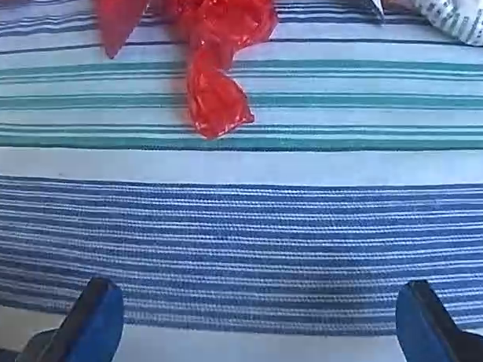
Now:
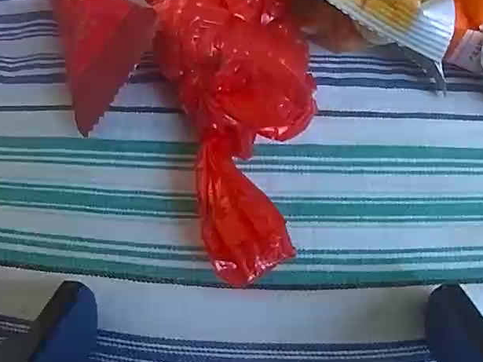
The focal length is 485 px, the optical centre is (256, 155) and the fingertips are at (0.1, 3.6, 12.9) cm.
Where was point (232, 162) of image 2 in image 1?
[214, 67]
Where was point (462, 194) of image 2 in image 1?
[395, 91]
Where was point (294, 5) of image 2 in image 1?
out of view
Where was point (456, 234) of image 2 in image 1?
[386, 116]
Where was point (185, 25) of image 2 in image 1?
out of view
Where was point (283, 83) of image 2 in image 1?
[249, 9]
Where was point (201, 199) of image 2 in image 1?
[190, 90]
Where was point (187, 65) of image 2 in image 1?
[183, 3]
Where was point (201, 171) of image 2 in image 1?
[190, 72]
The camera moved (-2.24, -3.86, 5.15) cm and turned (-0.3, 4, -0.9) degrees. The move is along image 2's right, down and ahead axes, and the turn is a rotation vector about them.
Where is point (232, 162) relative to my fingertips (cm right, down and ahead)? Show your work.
Same point in image 1: (214, 67)
Lens distortion: small
Corrected for the turn = (214, 67) rotated by (0.3, -4, 0.9) degrees = (181, 63)
Parallax in y = 63 - 162 = -99 px
Pixels from centre = 63 - 155 = -92 px
Depth = (focal length · move down - pixels from centre · move ahead) / parallax = (485 · (-3.86) - (-92) · 5.15) / (-99) = (-1872.1 - (-473.8)) / (-99) = -1398.3 / (-99) = 14.1 cm
Right of the camera = (x - centre x) · depth / focal length = (232 - 256) · 14.1 / 485 = -0.7 cm
Down from the camera = (y - centre y) · depth / focal length = (162 - 155) · 14.1 / 485 = 0.2 cm
Offset = (right, down, depth) - fingertips = (-0.7, 0.2, 14.1) - (0.1, 3.6, 12.9) = (-0.8, -3.4, 1.2) cm
If I closed now, would that point be between the fingertips? no
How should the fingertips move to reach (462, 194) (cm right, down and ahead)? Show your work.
Same point in image 1: (395, 91)
Lens distortion: large, but it mostly cancels out here
Corrected for the turn = (395, 91) rotated by (0.3, -4, 0.9) degrees = (360, 91)
Parallax in y = 91 - 194 = -103 px
Pixels from centre = 91 - 155 = -64 px
Depth = (focal length · move down - pixels from centre · move ahead) / parallax = (485 · (-3.86) - (-64) · 5.15) / (-103) = (-1872.1 - (-329.6)) / (-103) = -1542.5 / (-103) = 15.0 cm
Right of the camera ≈ 6.8 cm
Down from the camera ≈ 1.3 cm
Offset = (right, down, depth) - fingertips = (6.8, 1.3, 15.0) - (0.1, 3.6, 12.9) = (6.7, -2.3, 2.1) cm
If I closed now, would that point be between the fingertips? no
